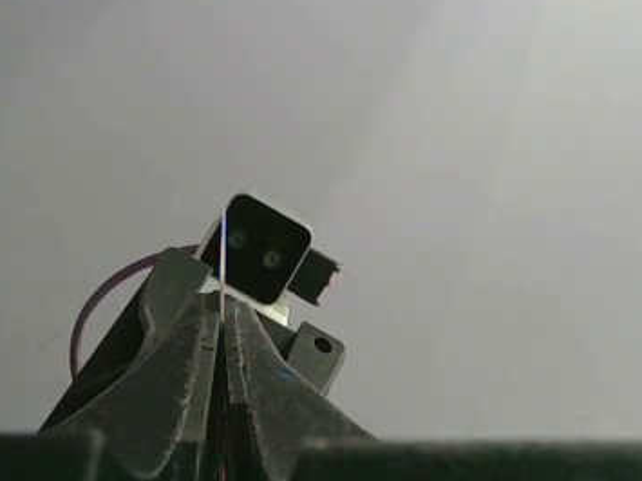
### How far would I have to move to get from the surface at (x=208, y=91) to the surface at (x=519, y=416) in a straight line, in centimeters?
47.4 centimeters

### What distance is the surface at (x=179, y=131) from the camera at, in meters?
0.708 meters

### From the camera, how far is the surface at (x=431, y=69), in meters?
0.754 meters

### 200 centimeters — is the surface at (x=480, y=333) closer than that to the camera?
yep

